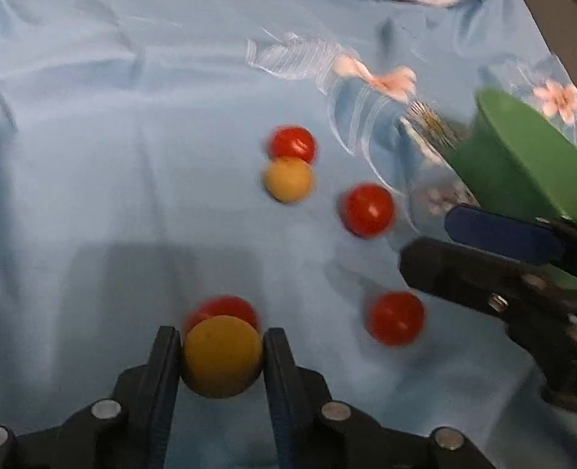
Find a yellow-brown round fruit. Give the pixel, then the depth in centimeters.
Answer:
(222, 359), 10.3 centimeters

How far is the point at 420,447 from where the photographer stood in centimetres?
7.1

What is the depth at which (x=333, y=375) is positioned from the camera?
16.0 centimetres

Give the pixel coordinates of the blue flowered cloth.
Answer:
(41, 150)

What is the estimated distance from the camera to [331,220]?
0.716 feet

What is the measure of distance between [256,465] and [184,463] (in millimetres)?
28

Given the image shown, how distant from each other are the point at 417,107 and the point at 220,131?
0.224m

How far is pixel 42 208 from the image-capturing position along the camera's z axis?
15.7 centimetres

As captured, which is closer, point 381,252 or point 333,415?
point 333,415

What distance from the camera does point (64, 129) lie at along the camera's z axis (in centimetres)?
19.1

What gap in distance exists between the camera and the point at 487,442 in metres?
0.156

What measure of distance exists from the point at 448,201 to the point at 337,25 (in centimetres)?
31.1

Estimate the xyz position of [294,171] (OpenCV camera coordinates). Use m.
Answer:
(0.004, -0.034, 0.203)

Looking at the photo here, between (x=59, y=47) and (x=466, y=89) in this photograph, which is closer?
(x=59, y=47)

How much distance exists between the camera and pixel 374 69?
36.2cm

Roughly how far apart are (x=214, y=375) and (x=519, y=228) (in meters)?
0.137

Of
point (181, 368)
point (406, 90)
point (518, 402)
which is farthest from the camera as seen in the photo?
point (406, 90)

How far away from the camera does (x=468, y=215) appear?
15.7 cm

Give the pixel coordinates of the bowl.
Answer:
[526, 163]

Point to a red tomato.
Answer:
[225, 308]

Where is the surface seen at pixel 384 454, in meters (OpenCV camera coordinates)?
(0.021, 0.043, 0.064)
